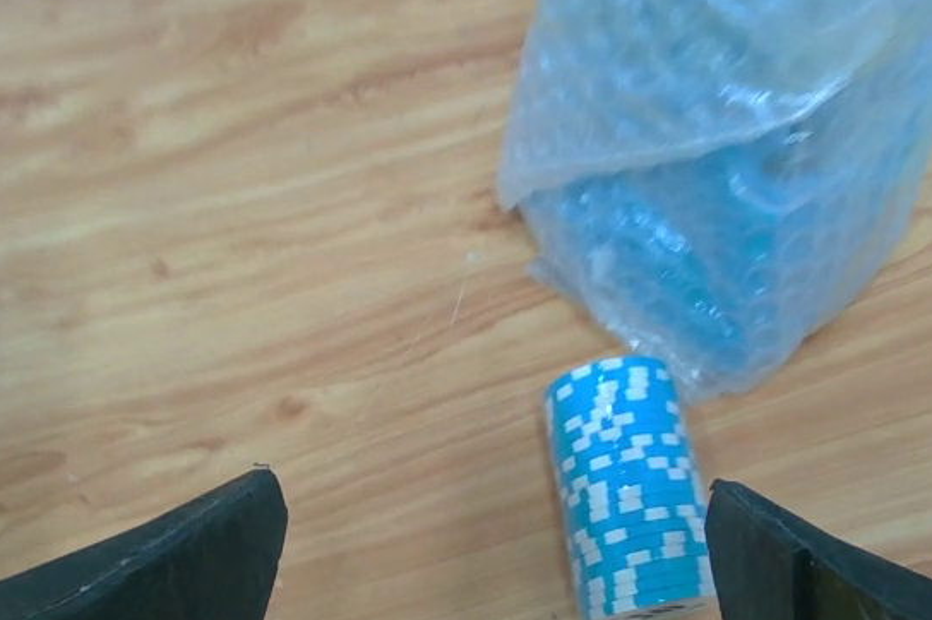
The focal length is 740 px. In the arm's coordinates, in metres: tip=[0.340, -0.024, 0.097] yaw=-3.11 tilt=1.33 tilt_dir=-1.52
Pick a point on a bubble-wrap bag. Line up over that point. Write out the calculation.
Bubble-wrap bag: pixel (720, 168)
Where the gripper would land: (529, 577)
Gap right in the picture ≈ 0.055 m
Gap up in the picture ≈ 0.080 m
Picture right, in the arm's axes = (cos(yaw), sin(yaw)) = (cos(-3.11), sin(-3.11)) = (-1.000, -0.032)
Picture up, in the arm's axes = (-sin(yaw), cos(yaw)) = (0.032, -1.000)
Move = gap right · picture right + gap up · picture up = 0.055 · (-1.000, -0.032) + 0.080 · (0.032, -1.000) = (-0.052, -0.082) m
New position = tip + move = (0.340, -0.024) + (-0.052, -0.082) = (0.288, -0.106) m
Length of the move = √((-0.052)² + (-0.082)²) = 0.097 m
Lined up already (within 0.02 m)? 0.097 ≥ 0.02, so no
